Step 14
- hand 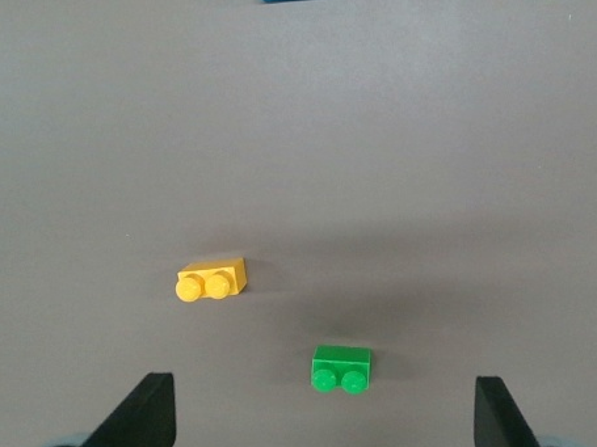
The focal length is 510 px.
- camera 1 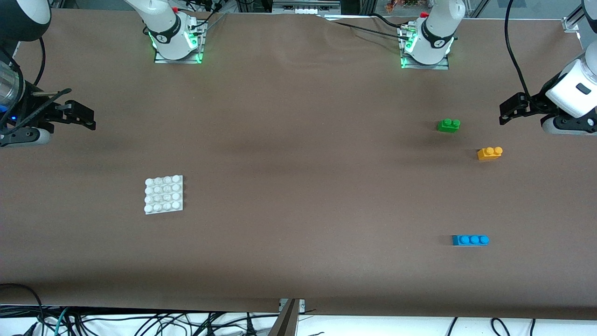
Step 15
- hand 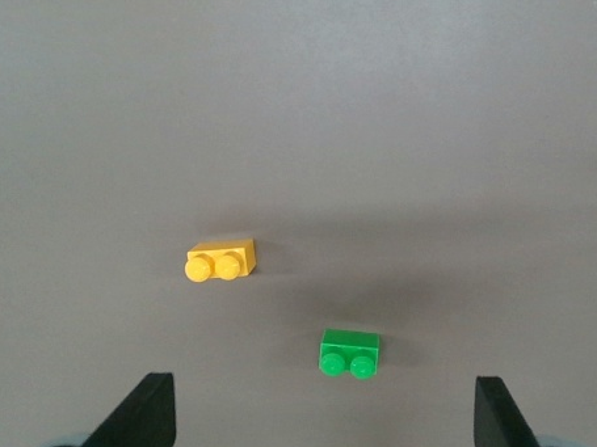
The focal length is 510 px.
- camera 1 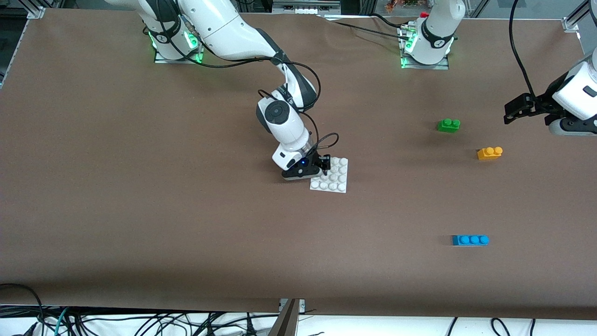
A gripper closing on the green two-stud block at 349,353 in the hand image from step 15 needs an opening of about 4 centimeters.
